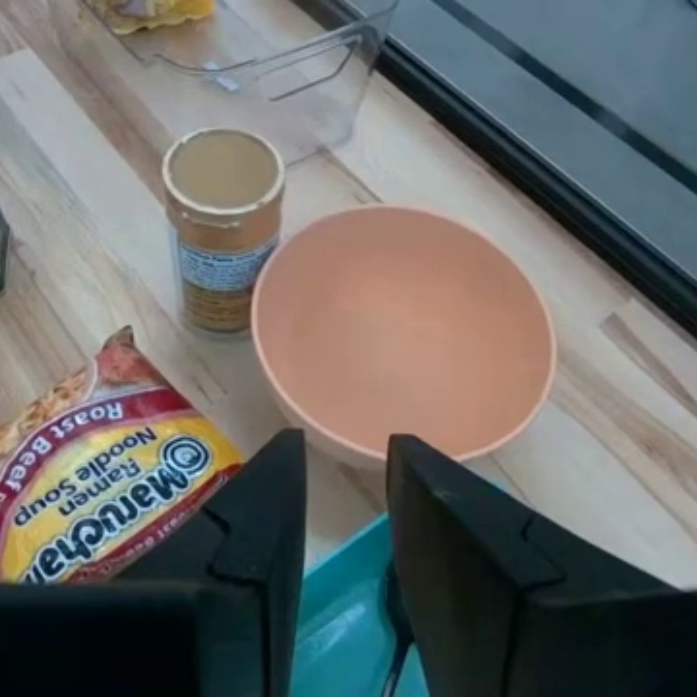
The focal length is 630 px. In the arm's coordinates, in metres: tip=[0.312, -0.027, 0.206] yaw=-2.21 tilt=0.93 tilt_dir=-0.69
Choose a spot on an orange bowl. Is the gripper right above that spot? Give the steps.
Orange bowl: at (403, 326)
Where the gripper would land: (282, 643)
Gap right in the image ≈ 0.069 m
Gap up in the image ≈ 0.169 m
Image right, in the arm's axes = (cos(yaw), sin(yaw)) = (cos(-2.21), sin(-2.21)) = (-0.597, -0.803)
Image up, in the arm's axes = (-sin(yaw), cos(yaw)) = (0.803, -0.597)
Move = gap right × image right + gap up × image up = 0.069 × (-0.597, -0.803) + 0.169 × (0.803, -0.597) = (0.095, -0.156) m
Target = tip + move = (0.312, -0.027) + (0.095, -0.156) = (0.407, -0.183) m
Length of the move = √(0.095² + (-0.156)²) = 0.183 m
Lined up (within 0.02 m)? 0.183 ≥ 0.02, so no
